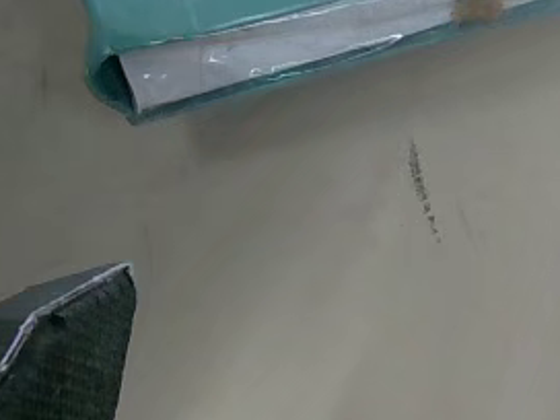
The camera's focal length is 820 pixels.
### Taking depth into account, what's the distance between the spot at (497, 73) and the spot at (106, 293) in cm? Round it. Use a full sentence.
The distance separating the spot at (497, 73) and the spot at (106, 293) is roughly 13 cm.

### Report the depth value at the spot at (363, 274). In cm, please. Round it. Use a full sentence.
In camera coordinates, the spot at (363, 274) has a depth of 17 cm.

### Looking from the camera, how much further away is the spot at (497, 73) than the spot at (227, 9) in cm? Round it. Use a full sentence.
The spot at (497, 73) is farther from the camera than the spot at (227, 9) by 4 cm.

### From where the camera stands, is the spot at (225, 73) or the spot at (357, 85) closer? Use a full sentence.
From the camera's viewpoint, the closer of the spot at (225, 73) and the spot at (357, 85) is the spot at (225, 73).

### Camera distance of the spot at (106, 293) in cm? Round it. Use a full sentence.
The estimated depth of the spot at (106, 293) from the camera is 9 cm.

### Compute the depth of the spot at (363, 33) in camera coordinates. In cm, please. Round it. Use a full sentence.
The camera is separated from the spot at (363, 33) by 17 cm.

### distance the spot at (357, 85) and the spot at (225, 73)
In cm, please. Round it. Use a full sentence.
The segment joining the spot at (357, 85) and the spot at (225, 73) has a length of 4 cm.

